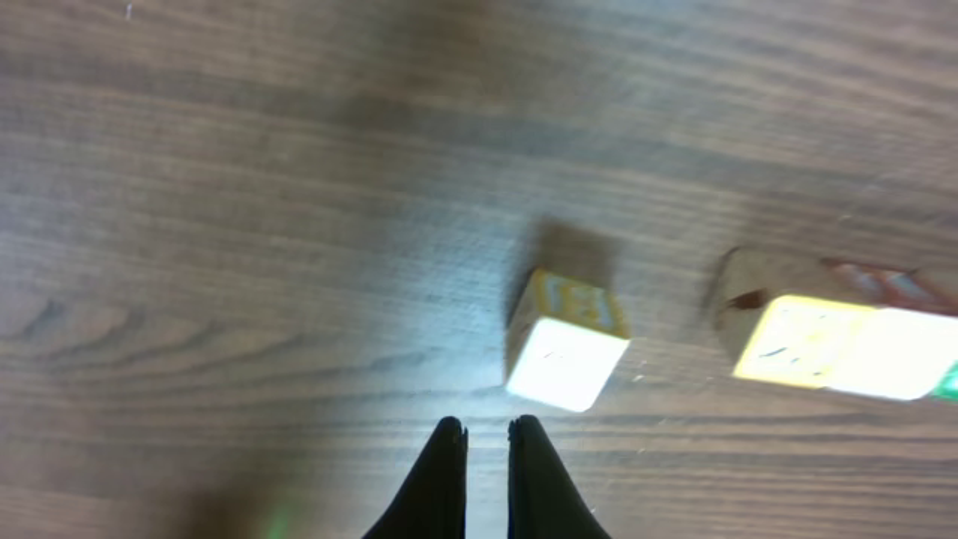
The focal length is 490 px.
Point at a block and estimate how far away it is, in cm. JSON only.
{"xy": [566, 343], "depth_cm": 14.1}
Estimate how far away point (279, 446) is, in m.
0.22
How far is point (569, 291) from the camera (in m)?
0.16
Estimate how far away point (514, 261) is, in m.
0.17
